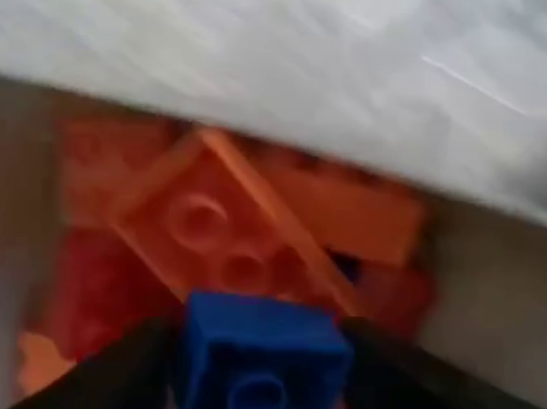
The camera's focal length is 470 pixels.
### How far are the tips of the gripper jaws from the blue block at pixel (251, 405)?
Approximately 2.3cm

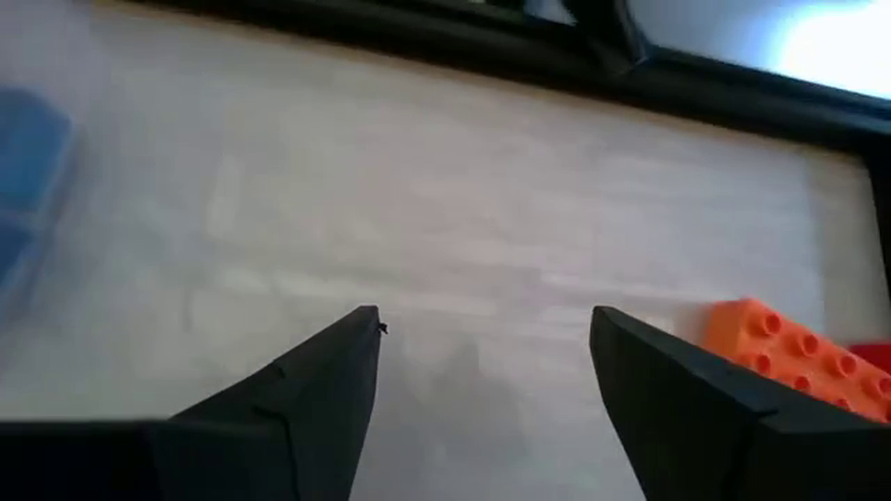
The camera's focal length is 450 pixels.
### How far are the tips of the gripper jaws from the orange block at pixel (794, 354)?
Approximately 13.2cm

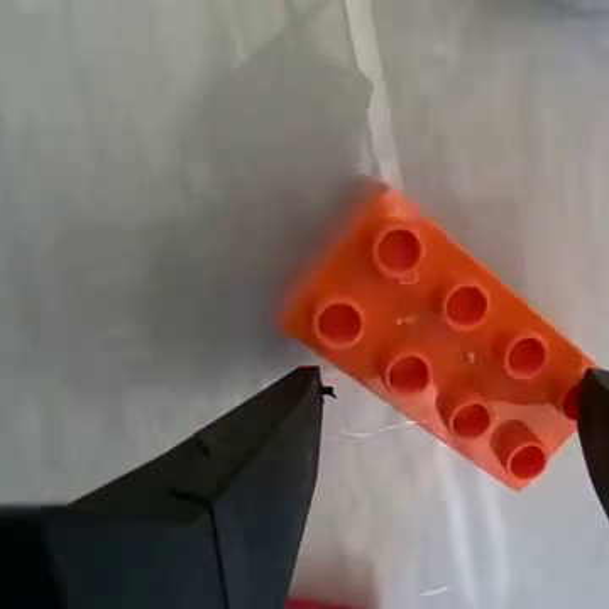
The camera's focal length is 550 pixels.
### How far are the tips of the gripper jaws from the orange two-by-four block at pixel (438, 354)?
Approximately 1.4cm

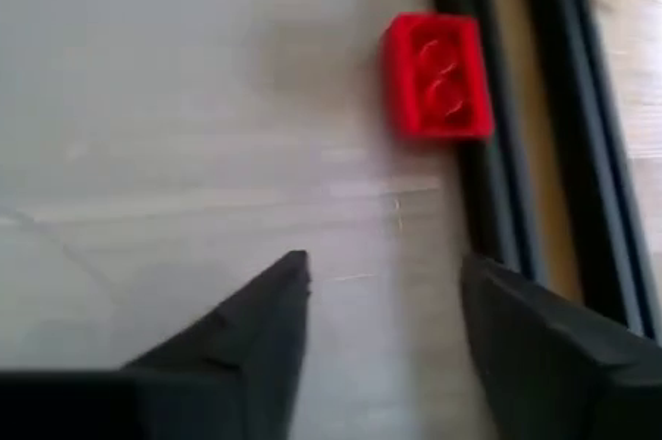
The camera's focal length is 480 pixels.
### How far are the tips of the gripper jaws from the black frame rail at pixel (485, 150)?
Approximately 10.5cm

